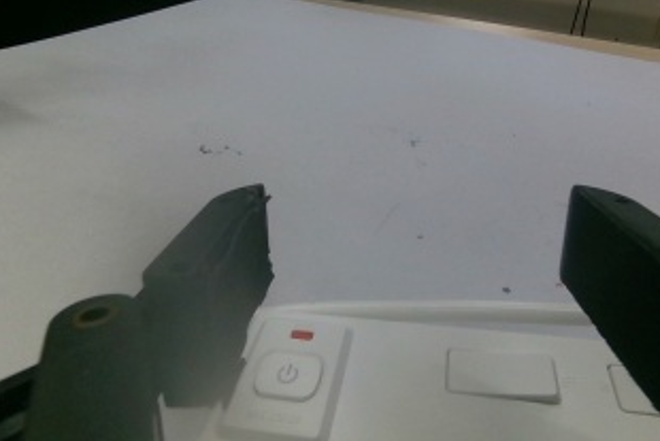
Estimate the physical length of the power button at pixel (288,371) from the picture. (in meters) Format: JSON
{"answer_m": 0.018}
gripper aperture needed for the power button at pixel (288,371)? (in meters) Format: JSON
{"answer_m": 0.012}
